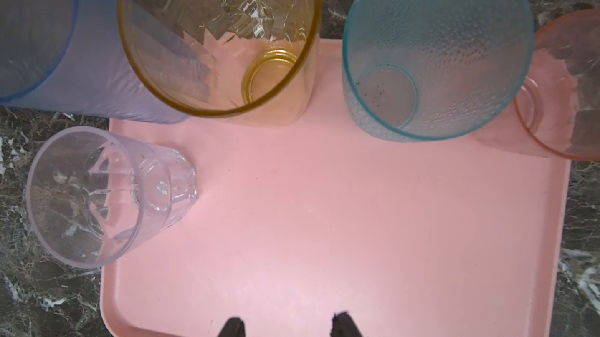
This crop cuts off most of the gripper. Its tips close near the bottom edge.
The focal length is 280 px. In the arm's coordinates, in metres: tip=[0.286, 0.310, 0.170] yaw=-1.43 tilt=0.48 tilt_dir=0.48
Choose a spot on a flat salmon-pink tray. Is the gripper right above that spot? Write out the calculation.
Flat salmon-pink tray: pixel (365, 251)
Spot straight below the gripper: (317, 230)
Error right in the picture ~ 0.041 m
Error up in the picture ~ -0.017 m
Picture right, in the arm's axes = (cos(yaw), sin(yaw)) = (cos(-1.43), sin(-1.43)) = (0.140, -0.990)
Picture up, in the arm's axes = (-sin(yaw), cos(yaw)) = (0.990, 0.140)
Move = error right * picture right + error up * picture up = 0.041 * (0.140, -0.990) + (-0.017) * (0.990, 0.140) = (-0.011, -0.043) m
Target = tip + move = (0.286, 0.310) + (-0.011, -0.043) = (0.275, 0.267) m
Distance to move = sqrt((-0.011)**2 + (-0.043)**2) = 0.044 m
Lined up (within 0.02 m)? 0.044 >= 0.02, so no
